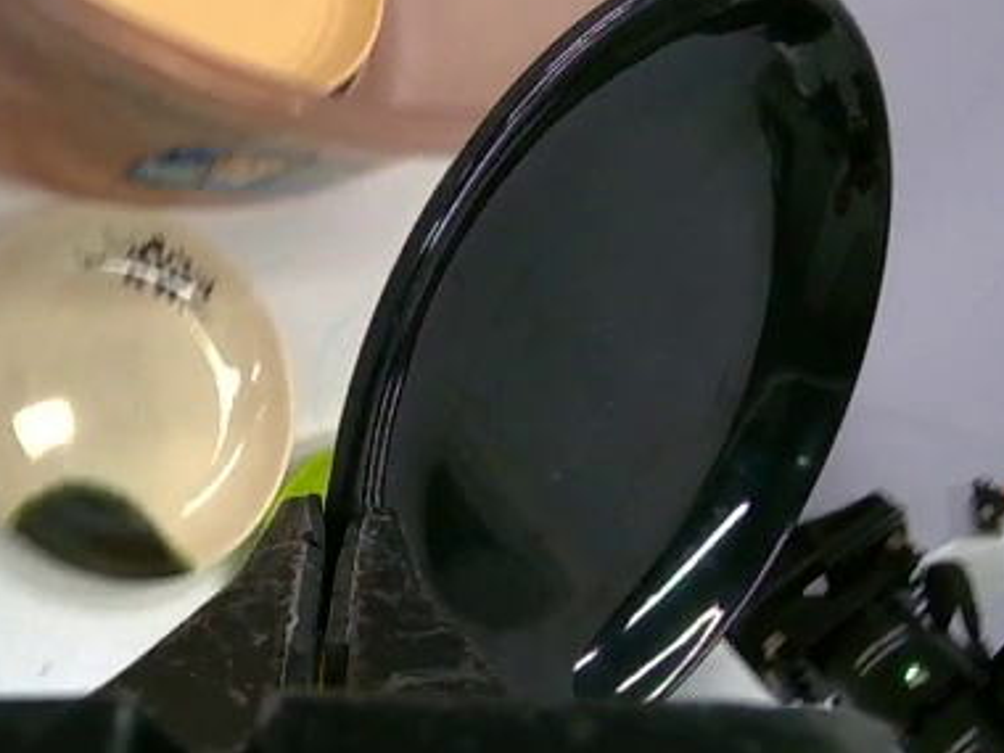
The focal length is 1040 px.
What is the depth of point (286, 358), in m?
0.47
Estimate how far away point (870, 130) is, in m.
0.21
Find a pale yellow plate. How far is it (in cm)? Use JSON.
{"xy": [112, 373], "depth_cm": 41.9}
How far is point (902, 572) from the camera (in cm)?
50.8
